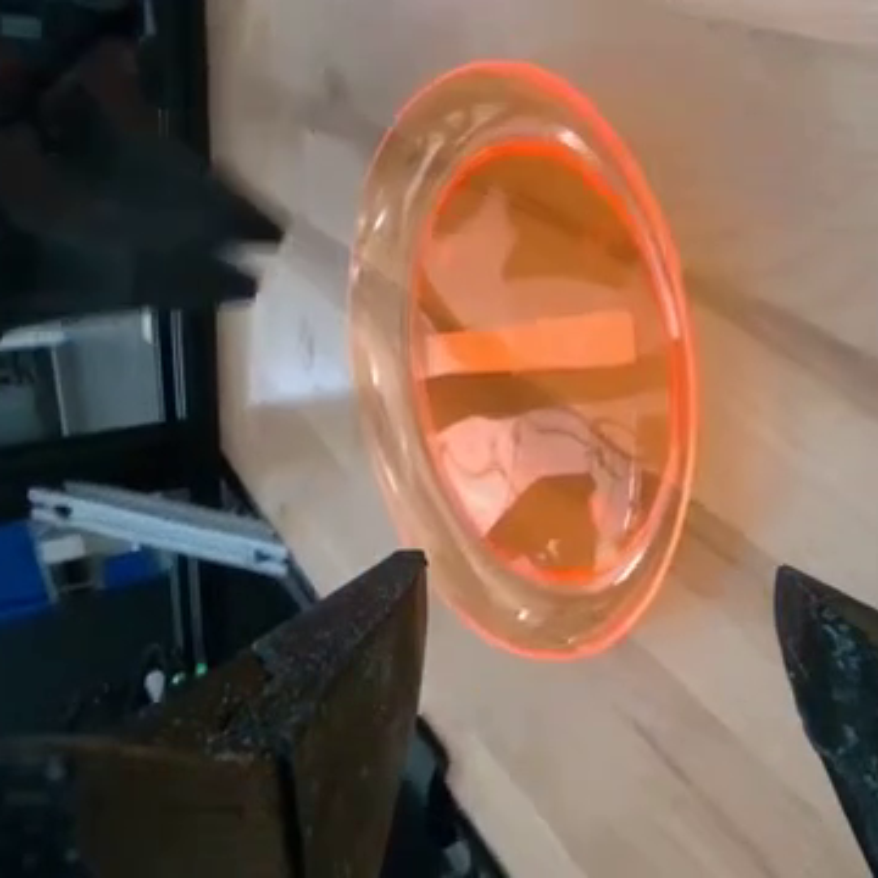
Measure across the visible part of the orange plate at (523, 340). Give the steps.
Actual size: about 15.3 cm
Edge pixels: (470, 67), (577, 654)
Apparent size = sqrt((577 - 470)^2 + (654 - 67)^2) = 597 px
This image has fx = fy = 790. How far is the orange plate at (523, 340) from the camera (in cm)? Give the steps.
Distance from the camera = focal length * actual size / apparent size = 790 * 15.3 / 597 = 20.2 cm
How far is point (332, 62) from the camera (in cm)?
27.7
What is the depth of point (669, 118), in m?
0.16
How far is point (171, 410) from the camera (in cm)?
49.1
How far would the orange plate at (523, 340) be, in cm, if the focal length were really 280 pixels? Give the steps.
Distance from the camera = focal length * actual size / apparent size = 280 * 15.3 / 597 = 7.2 cm
